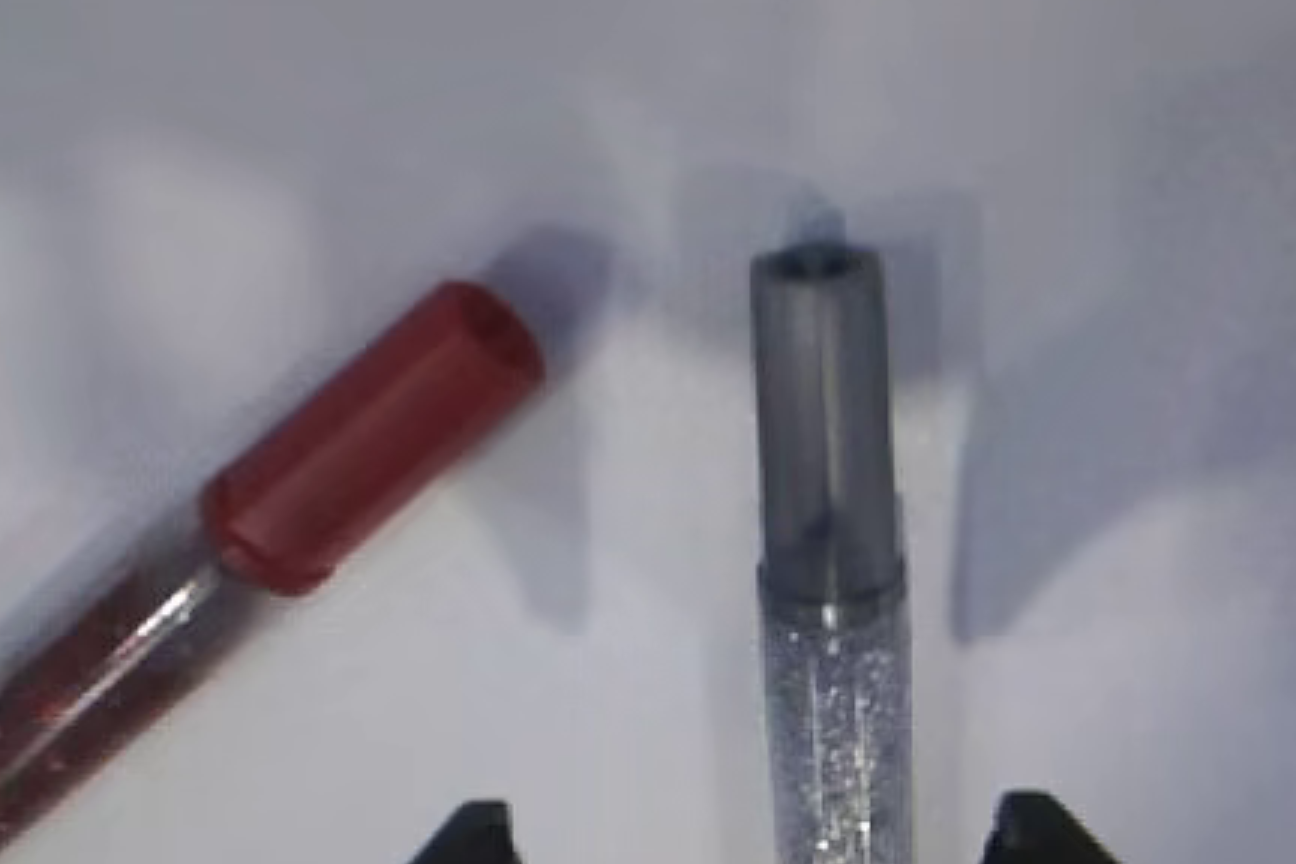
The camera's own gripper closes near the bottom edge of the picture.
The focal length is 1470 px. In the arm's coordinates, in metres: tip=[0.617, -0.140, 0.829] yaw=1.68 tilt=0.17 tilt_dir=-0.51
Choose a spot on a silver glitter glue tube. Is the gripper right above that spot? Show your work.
Silver glitter glue tube: pixel (832, 862)
Going straight down, the gripper lands at: (760, 673)
Gap right in the picture ~ 0.008 m
Gap up in the picture ~ -0.021 m
Picture right, in the arm's axes = (cos(yaw), sin(yaw)) = (cos(1.68), sin(1.68)) = (-0.109, 0.994)
Picture up, in the arm's axes = (-sin(yaw), cos(yaw)) = (-0.994, -0.109)
Move = gap right * picture right + gap up * picture up = 0.008 * (-0.109, 0.994) + (-0.021) * (-0.994, -0.109) = (0.020, 0.010) m
Target = tip + move = (0.617, -0.140) + (0.020, 0.010) = (0.637, -0.130) m
Length of the move = sqrt(0.020**2 + 0.010**2) = 0.022 m
Lined up (within 0.02 m)? 0.022 >= 0.02, so no
